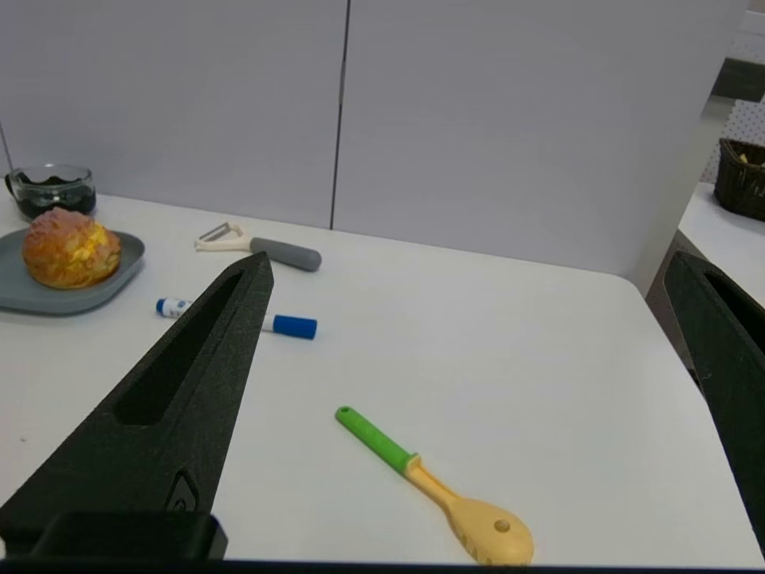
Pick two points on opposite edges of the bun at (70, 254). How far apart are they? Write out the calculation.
True span ≈ 7.0 cm
Opposite edges: (58, 288), (85, 216)
Span in pixels = √((85 - 58)² + (288 - 216)²) = 77 px
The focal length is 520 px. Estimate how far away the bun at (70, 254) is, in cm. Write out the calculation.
Depth = focal length · true span / span in pixels = 520 · 7.0 / 77 = 47.3 cm
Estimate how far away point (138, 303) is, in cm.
48.1
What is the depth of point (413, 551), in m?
0.321
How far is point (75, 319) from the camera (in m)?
0.450
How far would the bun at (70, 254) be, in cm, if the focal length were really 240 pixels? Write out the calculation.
Depth = focal length · true span / span in pixels = 240 · 7.0 / 77 = 21.8 cm
